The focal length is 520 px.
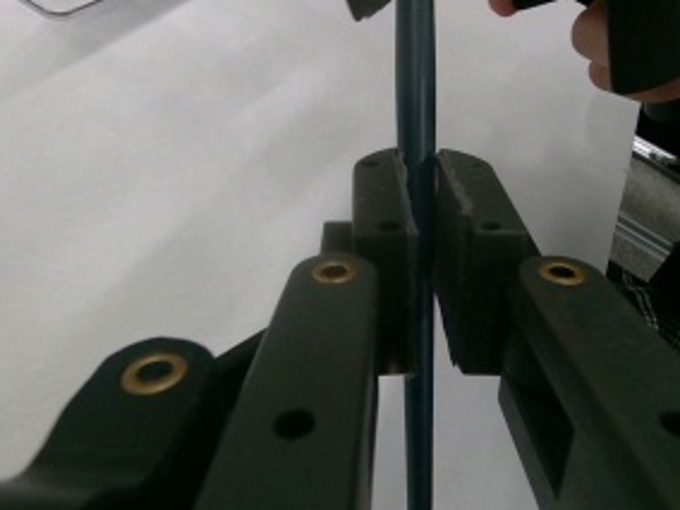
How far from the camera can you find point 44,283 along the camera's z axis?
186 millimetres

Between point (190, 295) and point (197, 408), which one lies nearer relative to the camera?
point (197, 408)

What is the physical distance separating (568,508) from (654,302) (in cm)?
28.1

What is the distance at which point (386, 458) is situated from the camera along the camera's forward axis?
178mm

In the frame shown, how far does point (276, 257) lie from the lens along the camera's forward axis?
0.215m

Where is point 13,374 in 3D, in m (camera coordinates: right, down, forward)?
(-0.099, 0.036, 0.167)

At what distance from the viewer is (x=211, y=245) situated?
0.211 meters

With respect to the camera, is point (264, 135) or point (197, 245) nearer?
point (197, 245)

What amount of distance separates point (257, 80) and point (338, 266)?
22.6 centimetres

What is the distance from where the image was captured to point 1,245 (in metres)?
0.190

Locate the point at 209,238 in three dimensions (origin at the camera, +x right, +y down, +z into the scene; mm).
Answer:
(-51, -7, 212)

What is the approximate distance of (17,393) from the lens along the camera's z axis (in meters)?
0.165

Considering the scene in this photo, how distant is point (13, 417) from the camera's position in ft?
0.529

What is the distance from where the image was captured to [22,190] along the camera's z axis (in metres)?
0.205

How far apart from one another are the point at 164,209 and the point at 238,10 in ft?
0.512

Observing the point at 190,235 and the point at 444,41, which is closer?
the point at 190,235

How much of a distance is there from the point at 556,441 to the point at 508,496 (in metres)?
0.130

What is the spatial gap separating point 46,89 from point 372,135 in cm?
14.9

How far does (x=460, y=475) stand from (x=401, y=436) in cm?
2.5

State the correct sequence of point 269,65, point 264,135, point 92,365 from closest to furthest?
point 92,365 → point 264,135 → point 269,65

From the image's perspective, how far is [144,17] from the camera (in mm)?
281

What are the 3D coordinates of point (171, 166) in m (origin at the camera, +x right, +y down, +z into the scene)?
(-0.071, -0.038, 0.228)

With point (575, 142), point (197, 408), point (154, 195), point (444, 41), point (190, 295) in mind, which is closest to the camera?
point (197, 408)
